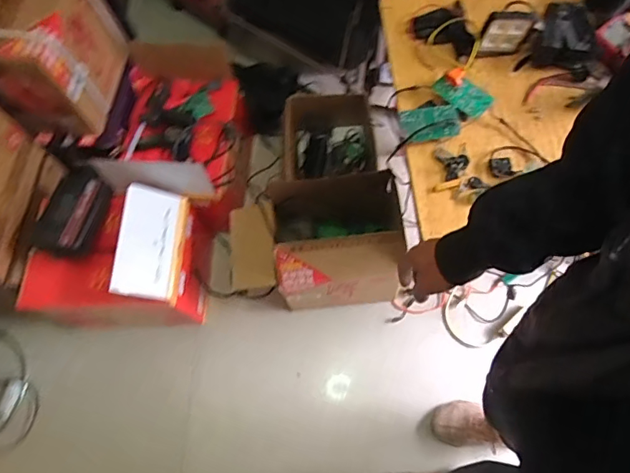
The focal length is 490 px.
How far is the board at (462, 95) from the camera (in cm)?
106.0
